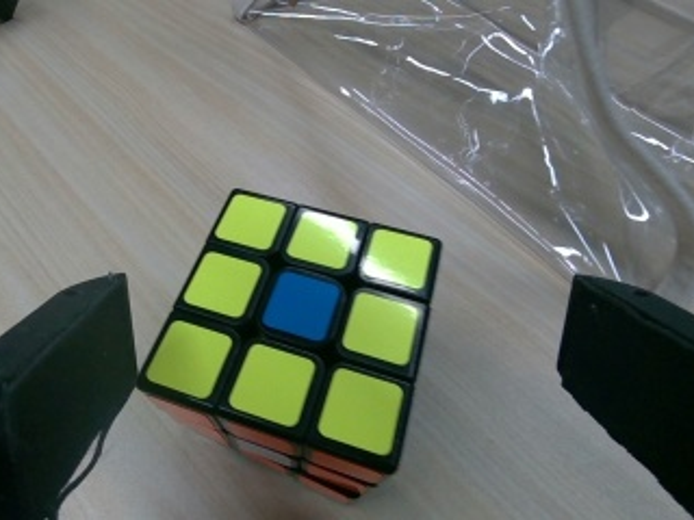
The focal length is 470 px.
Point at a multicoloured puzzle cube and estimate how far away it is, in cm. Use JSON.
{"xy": [285, 360], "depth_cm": 10.0}
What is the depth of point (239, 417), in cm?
9.4
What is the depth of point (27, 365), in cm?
5.9
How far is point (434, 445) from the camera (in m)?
0.144
